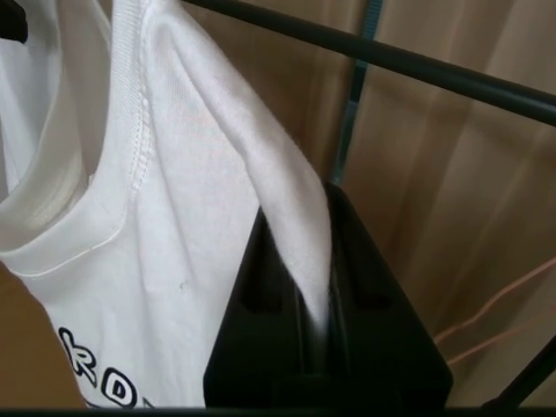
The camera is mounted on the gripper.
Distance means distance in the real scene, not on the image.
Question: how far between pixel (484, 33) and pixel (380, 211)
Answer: approx. 348 mm

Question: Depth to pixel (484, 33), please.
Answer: approx. 455 mm

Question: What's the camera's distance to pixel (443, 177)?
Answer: approx. 603 mm

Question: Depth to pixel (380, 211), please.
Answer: approx. 719 mm

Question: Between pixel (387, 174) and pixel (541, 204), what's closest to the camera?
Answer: pixel (541, 204)

